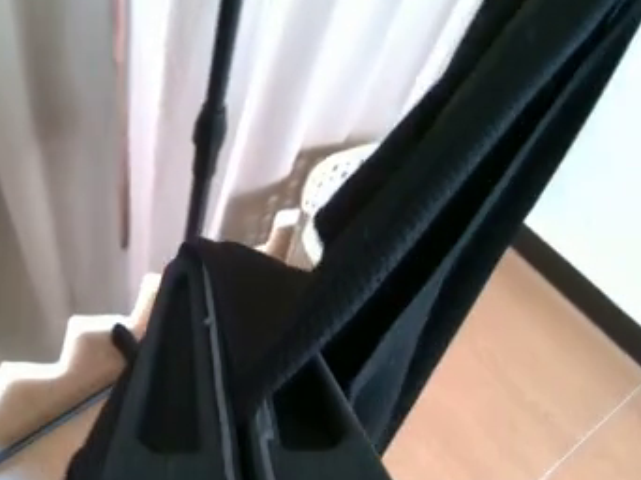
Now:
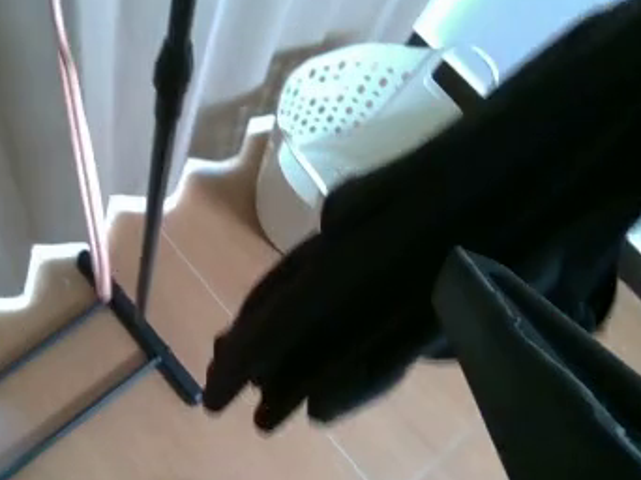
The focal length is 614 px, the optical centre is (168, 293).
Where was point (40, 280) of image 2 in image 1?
[76, 351]
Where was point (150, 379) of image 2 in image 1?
hidden
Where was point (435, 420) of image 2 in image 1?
out of view
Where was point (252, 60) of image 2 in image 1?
[279, 153]
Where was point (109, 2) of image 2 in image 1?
[155, 91]
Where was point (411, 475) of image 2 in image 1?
out of view
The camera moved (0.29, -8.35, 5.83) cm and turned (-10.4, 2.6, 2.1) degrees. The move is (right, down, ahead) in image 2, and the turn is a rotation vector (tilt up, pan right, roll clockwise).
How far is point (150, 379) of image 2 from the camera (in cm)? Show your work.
Match in image 1: hidden, so can't triangulate
Depth by eye ~ 122.3 cm
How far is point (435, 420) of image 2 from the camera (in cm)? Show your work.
Match in image 1: out of view, so can't triangulate
Depth by eye ~ 124.3 cm
